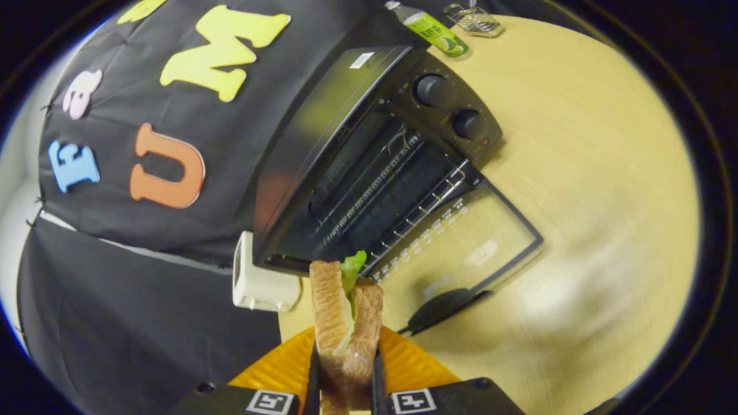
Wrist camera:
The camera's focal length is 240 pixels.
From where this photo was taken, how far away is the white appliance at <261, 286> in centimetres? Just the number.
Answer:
45.3
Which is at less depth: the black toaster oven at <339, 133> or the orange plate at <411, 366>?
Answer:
orange plate
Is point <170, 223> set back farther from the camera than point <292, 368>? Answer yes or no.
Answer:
Yes.
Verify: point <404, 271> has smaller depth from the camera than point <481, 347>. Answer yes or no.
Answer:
No.
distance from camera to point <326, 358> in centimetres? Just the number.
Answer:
9.1
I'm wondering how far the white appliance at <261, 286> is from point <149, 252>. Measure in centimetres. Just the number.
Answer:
68.8
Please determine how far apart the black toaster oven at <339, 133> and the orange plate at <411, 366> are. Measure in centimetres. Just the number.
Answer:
20.4
